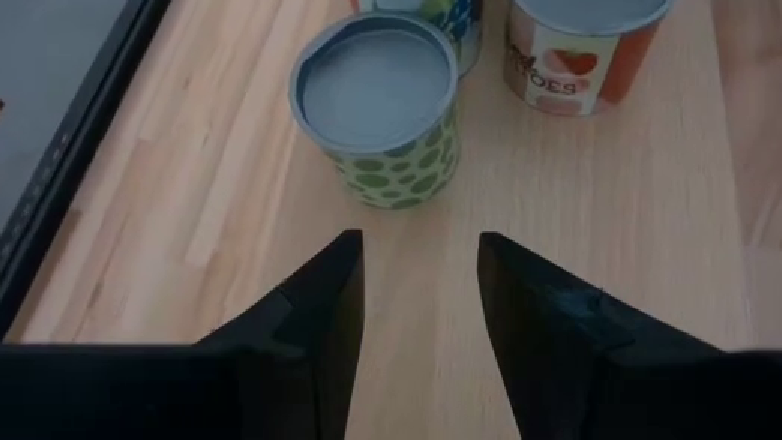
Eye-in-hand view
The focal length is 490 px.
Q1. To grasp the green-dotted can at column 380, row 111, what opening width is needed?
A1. My estimate is 2.4 inches.

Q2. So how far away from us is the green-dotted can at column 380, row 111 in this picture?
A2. About 7.2 inches.

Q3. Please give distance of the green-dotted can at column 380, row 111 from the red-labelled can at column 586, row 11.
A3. It comes to 3.4 inches.

